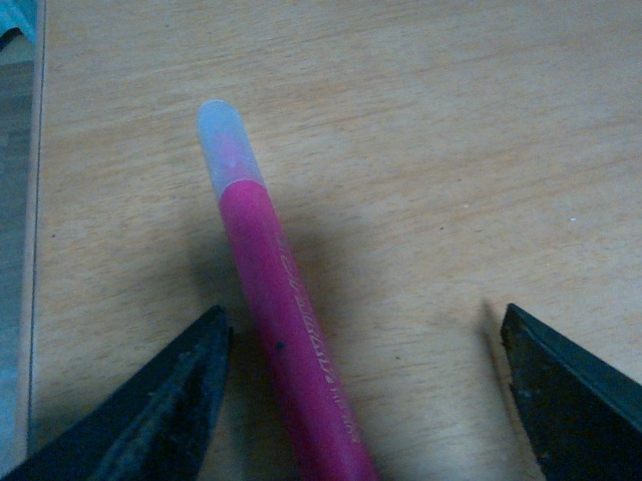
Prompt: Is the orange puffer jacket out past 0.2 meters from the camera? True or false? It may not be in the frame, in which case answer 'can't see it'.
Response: can't see it

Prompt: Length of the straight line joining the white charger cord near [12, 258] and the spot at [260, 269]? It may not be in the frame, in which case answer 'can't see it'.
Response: can't see it

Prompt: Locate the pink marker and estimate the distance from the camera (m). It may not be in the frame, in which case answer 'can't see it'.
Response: [282, 312], 0.099 meters

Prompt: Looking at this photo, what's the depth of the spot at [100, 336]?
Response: roughly 0.110 meters

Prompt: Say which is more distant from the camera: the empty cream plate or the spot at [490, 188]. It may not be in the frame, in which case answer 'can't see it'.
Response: can't see it

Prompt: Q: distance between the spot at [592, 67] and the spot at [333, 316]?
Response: roughly 0.158 meters

